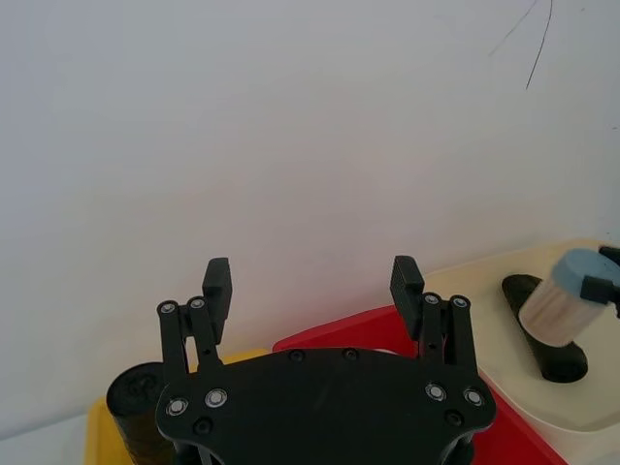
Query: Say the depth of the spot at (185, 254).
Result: ~41.0 cm
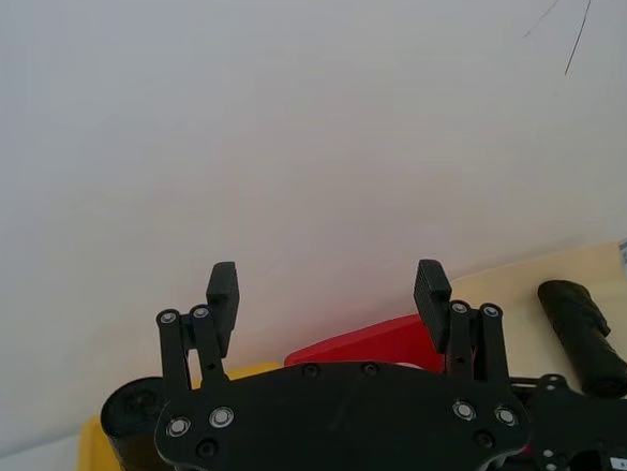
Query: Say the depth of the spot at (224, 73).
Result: ~34.6 cm
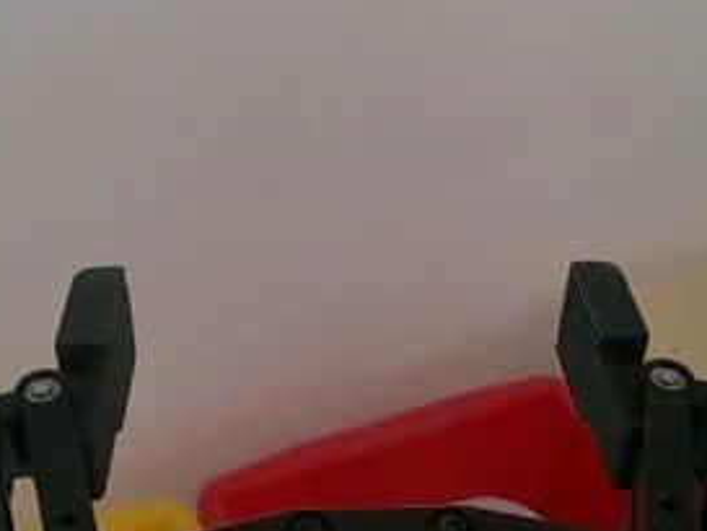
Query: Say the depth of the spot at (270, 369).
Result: ~49.2 cm
